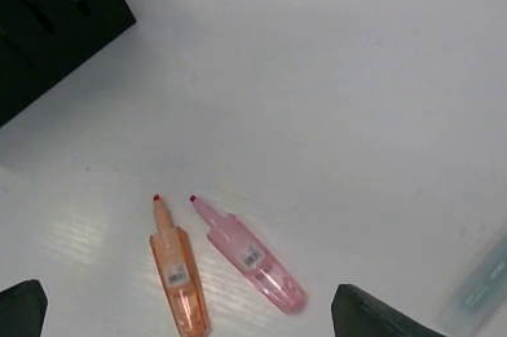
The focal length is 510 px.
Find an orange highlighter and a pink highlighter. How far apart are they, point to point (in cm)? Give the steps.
Orange highlighter: pixel (170, 243), depth ≈ 37.5 cm
Pink highlighter: pixel (233, 239), depth ≈ 36.5 cm
Offset across the image ≈ 4.6 cm
Depth offset = 37.5 - 36.5 = 1.0 cm
Straight-line distance = sqrt(offset across the image^2 + depth offset^2) = sqrt(4.6^2 + 1.0^2) = 4.7 cm
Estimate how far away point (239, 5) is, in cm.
42.6
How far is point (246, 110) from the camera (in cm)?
40.1
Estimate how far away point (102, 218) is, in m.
0.405
